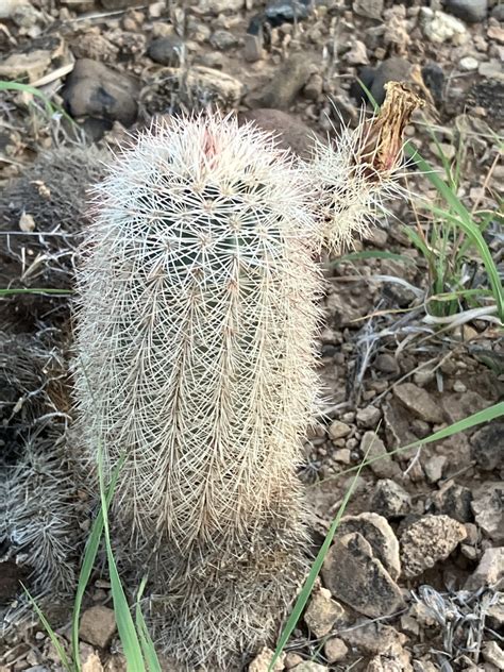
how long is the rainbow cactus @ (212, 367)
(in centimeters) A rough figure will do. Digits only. 15
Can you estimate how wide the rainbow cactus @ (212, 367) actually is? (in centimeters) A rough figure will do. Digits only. 6
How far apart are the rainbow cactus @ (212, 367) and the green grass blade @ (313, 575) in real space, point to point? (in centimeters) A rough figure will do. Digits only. 6
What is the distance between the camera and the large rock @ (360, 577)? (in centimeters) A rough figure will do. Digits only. 41
